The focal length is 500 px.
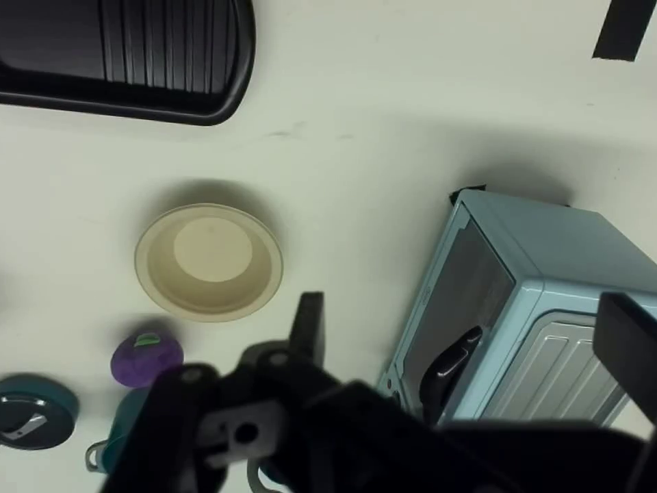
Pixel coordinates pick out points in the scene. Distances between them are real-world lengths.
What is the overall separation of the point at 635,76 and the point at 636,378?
1.676 ft

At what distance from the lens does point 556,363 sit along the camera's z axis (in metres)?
0.440

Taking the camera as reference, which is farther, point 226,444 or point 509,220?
point 509,220

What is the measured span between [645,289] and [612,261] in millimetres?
48

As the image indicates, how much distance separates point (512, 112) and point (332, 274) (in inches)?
11.01

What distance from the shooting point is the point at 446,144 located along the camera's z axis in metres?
0.544

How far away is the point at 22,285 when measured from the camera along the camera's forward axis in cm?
59.2

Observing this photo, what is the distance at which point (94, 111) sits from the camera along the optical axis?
18.64 inches

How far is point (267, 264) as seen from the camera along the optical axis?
575 millimetres

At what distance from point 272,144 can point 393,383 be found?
0.362 m

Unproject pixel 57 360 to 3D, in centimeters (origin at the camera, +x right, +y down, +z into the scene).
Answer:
(-34.1, 14.4, 65.7)

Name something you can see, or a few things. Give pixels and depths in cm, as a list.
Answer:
- toy (146,359): 59.5 cm

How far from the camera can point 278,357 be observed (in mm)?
116

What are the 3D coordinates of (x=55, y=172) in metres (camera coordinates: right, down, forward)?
(-0.274, -0.074, 0.524)

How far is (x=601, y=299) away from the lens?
152mm

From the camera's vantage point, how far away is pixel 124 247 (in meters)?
0.578

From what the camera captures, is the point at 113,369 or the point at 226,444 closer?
the point at 226,444

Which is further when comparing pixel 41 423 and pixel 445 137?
pixel 41 423
